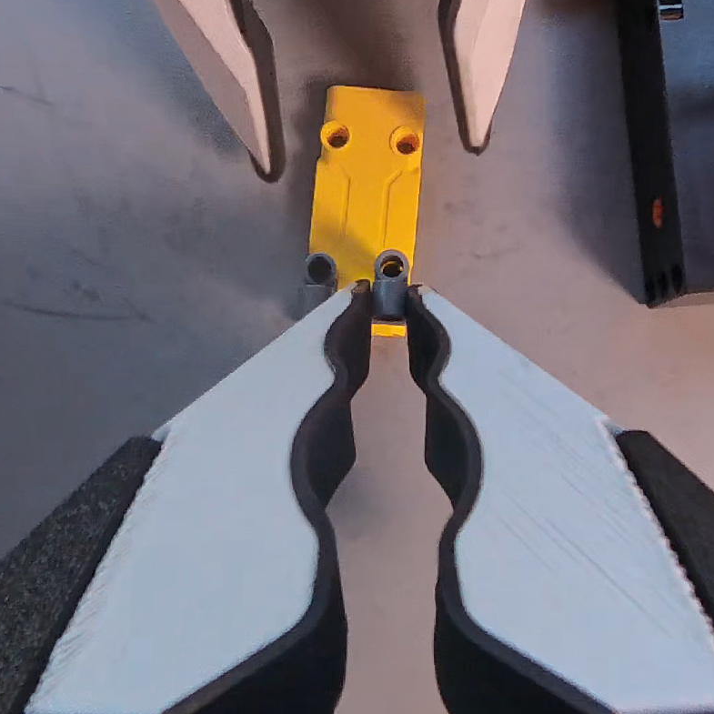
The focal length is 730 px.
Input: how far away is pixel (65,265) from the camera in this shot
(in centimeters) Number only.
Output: 18.0
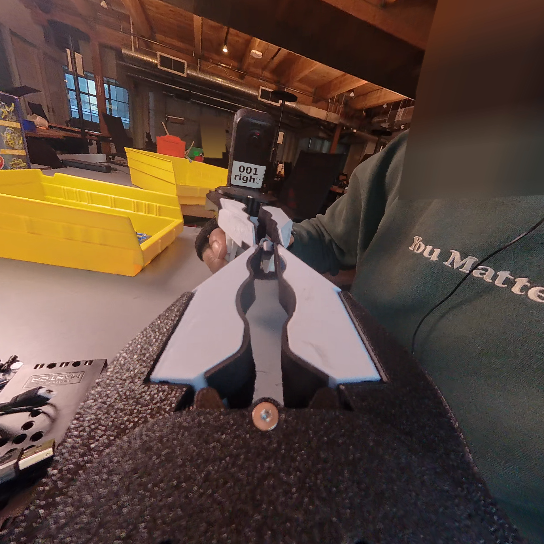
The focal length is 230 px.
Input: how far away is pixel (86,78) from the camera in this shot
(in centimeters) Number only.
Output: 453.8
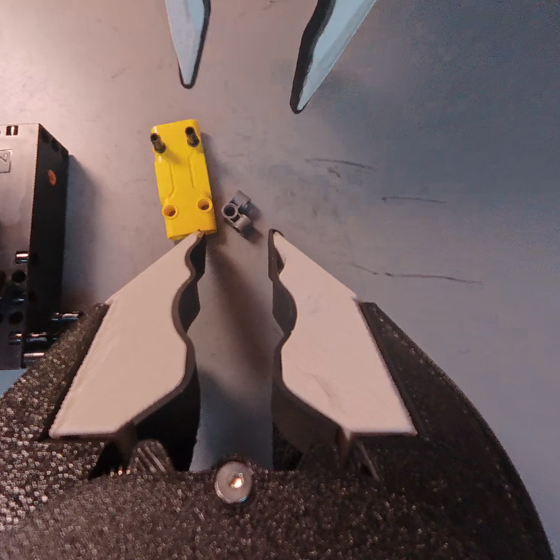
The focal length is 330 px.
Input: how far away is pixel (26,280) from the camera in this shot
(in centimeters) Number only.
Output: 12.3
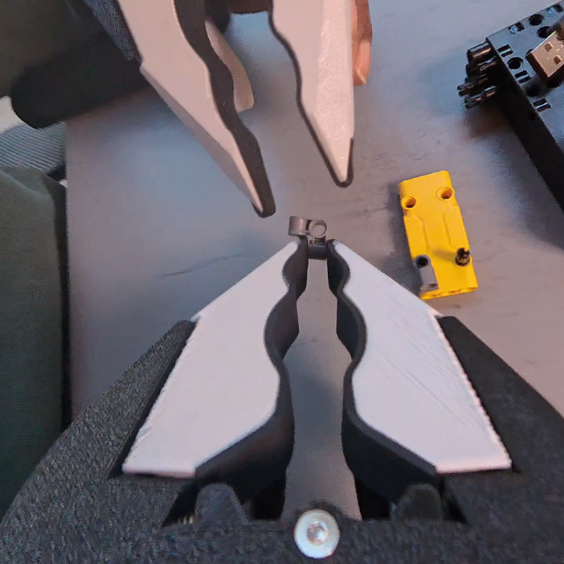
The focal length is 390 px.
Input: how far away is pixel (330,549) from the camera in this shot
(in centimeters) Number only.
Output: 5.1
